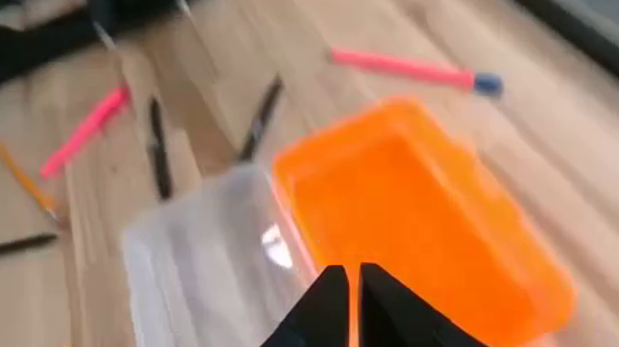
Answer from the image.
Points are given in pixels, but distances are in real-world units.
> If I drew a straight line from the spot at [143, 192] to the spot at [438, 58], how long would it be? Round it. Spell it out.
Twelve inches
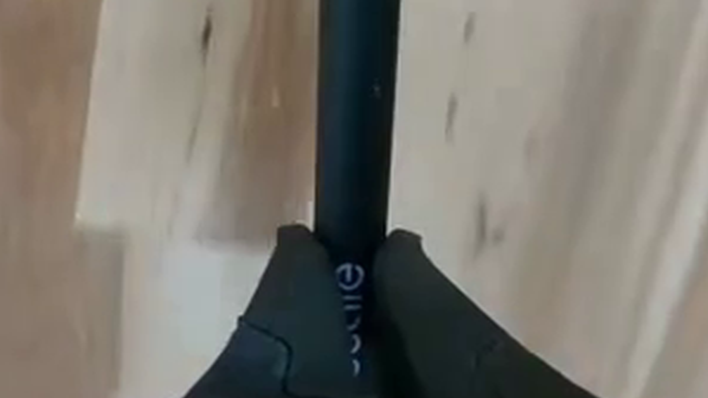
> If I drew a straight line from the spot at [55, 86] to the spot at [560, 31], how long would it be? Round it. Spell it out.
Four inches
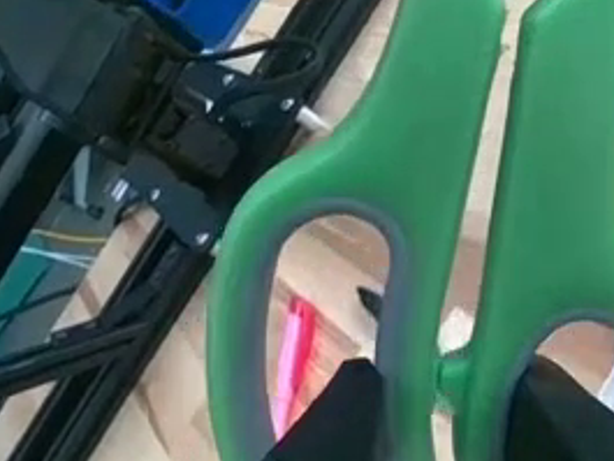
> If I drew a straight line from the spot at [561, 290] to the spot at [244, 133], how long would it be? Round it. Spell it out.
Seventeen inches
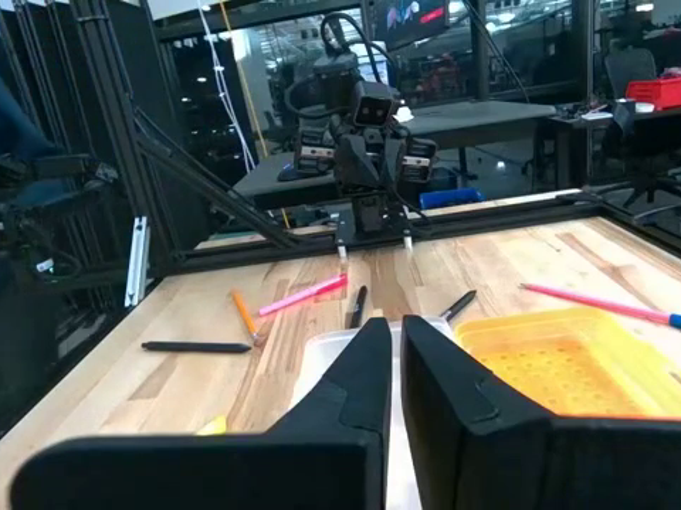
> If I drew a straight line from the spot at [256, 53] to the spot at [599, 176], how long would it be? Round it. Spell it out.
One hundred two inches
